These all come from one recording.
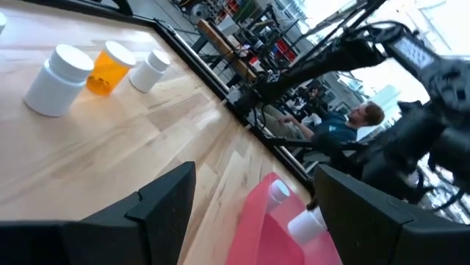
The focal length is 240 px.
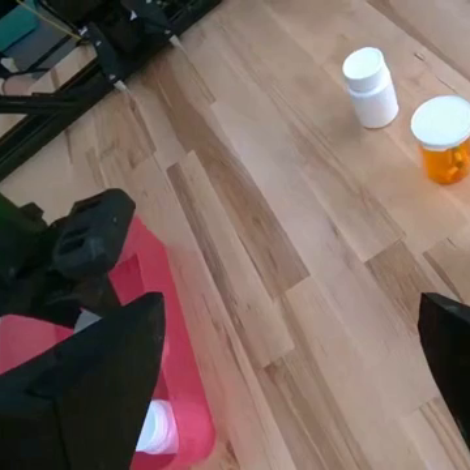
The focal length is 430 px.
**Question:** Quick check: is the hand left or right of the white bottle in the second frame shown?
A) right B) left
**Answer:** B

